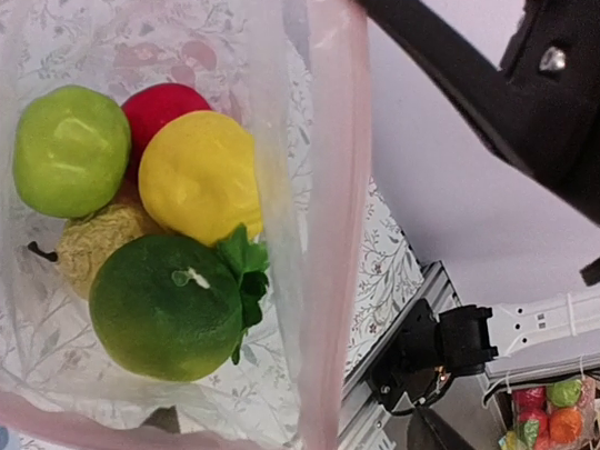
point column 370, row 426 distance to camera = 42.6 centimetres
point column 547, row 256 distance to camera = 54.5 centimetres
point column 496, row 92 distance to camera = 6.9 centimetres
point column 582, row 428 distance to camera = 54.8 centimetres
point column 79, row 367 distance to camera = 25.2 centimetres
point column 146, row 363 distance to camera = 15.2 centimetres
